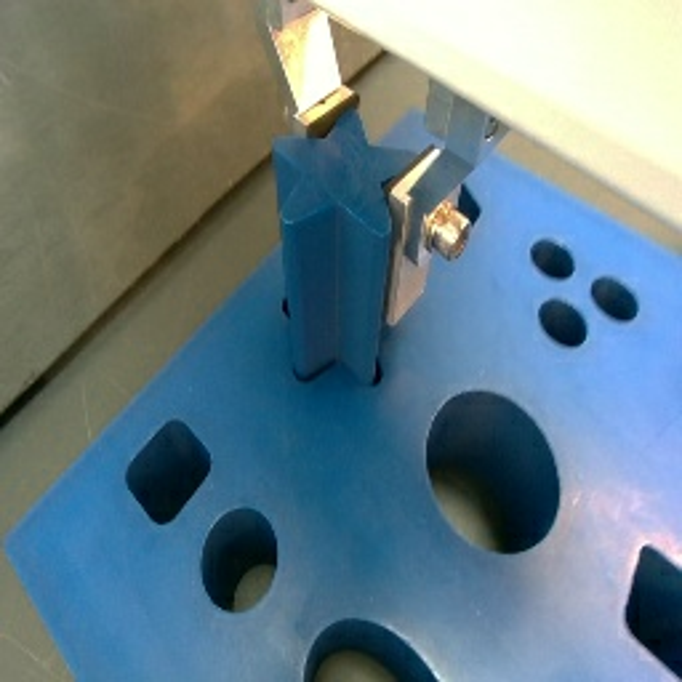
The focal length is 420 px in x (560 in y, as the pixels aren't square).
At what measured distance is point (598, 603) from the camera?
11.8cm

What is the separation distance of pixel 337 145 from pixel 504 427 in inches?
3.85

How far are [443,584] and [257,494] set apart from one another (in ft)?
0.199

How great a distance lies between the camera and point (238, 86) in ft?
0.877

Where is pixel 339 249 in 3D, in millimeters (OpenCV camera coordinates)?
(2, -21, 125)

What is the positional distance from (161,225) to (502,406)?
0.197 meters

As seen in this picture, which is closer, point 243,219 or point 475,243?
point 475,243

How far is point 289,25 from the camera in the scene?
121mm

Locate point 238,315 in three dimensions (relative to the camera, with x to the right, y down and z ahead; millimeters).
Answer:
(-38, -8, 167)

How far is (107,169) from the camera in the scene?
22.3cm

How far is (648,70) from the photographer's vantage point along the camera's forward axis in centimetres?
6.3

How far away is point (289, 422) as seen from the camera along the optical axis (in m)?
0.146

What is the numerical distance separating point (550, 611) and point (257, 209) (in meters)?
0.228

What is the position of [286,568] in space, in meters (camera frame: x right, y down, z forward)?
(-0.014, 0.050, 0.124)

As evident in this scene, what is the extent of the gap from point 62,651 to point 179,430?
0.057 meters

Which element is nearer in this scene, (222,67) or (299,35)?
(299,35)

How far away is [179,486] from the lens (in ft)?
0.532

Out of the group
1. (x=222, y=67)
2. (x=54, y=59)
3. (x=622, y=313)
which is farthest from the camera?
(x=222, y=67)

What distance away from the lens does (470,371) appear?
15.3 centimetres

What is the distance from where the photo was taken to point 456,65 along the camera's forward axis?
78 mm

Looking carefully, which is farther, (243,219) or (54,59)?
(243,219)

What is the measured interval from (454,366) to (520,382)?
24 mm

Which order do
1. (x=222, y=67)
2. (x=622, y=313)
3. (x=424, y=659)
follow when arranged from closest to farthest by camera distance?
(x=424, y=659) < (x=622, y=313) < (x=222, y=67)
